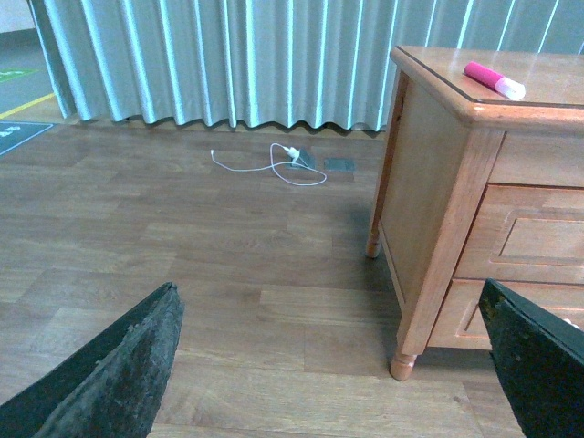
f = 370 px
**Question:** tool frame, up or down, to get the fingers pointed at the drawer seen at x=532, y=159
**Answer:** down

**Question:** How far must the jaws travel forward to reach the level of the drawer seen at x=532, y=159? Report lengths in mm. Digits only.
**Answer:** 309

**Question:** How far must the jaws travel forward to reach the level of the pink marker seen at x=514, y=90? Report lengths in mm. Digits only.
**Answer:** 315

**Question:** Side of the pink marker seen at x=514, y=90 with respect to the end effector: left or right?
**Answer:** right

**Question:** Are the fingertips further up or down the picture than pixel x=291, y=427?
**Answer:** up

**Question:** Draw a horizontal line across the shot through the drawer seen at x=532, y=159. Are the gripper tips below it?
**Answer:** yes

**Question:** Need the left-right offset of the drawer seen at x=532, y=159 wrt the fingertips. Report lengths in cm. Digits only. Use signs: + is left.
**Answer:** -26.1

